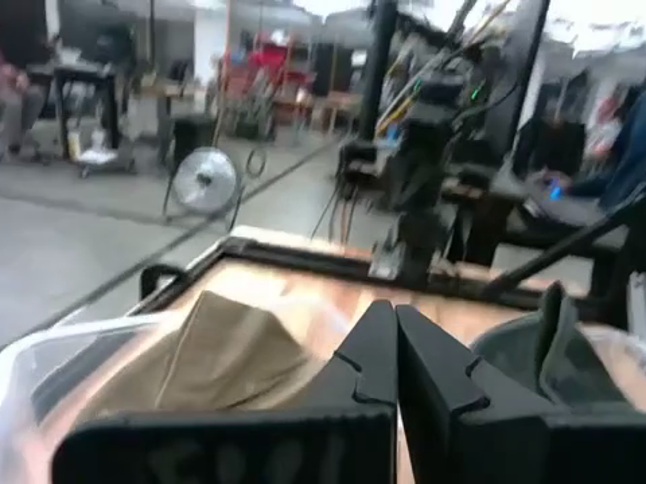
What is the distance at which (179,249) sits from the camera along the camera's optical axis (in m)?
2.304

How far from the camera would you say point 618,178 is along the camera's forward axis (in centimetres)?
123.7

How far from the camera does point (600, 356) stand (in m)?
0.396

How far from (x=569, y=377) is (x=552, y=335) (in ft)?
0.190

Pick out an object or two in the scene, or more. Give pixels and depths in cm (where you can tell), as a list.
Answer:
- transparent bin (8, 377)
- black frame rail (295, 254): 82.6 cm
- wooden tabletop (308, 285): 74.7 cm
- crumpled brown cap (228, 356): 35.6 cm
- fan (205, 182): 310.7 cm
- dark cap (555, 343): 33.9 cm

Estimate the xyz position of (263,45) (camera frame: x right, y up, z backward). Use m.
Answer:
(-0.561, 1.879, -4.212)

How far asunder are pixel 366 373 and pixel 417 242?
0.678 m

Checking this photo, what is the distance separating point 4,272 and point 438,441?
234.4 centimetres

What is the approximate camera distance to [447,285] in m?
0.733

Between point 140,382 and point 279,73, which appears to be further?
point 279,73

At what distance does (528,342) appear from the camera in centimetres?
33.1

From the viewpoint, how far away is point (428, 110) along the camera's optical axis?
492mm

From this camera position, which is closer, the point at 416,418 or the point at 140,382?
the point at 416,418

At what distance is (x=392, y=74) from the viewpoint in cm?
116.7

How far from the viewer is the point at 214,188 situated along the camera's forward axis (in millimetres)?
3065

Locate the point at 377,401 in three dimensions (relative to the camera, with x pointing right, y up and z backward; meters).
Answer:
(0.008, -0.022, -0.060)

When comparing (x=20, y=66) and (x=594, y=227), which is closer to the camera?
(x=594, y=227)
